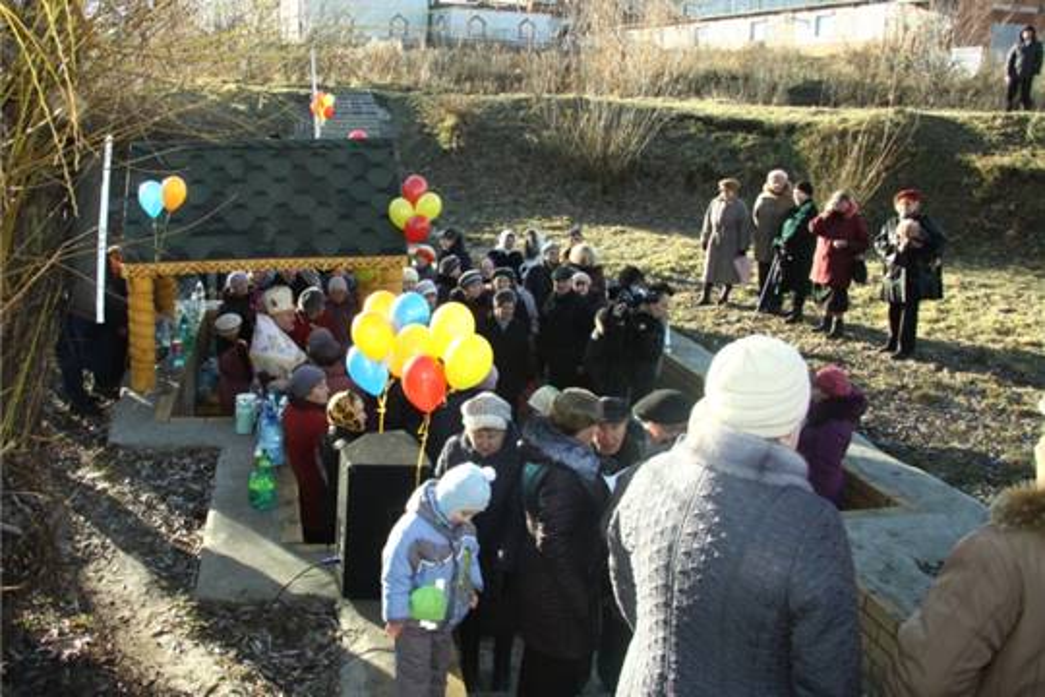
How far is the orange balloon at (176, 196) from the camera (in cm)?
766.8
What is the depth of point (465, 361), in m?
5.326
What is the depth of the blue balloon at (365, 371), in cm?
597.3
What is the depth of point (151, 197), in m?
7.750
